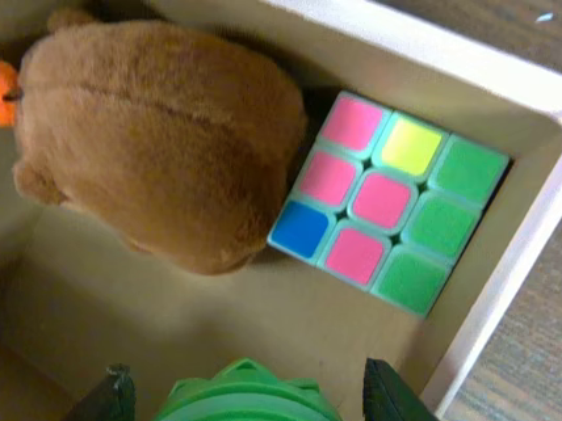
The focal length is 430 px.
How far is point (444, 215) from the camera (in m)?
0.118
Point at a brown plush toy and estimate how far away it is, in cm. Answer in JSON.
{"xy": [160, 123], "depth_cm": 10.7}
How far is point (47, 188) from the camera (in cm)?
13.3
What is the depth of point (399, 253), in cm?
12.0
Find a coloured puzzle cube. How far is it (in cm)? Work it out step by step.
Position in the image: (397, 181)
Edge pixels: (348, 282), (425, 123)
Apparent span = sqrt((425 - 348)^2 + (282 - 123)^2) = 177 px
True span ≈ 5.0 cm
Depth = focal length * true span / apparent span = 430 * 5.0 / 177 = 12.1 cm
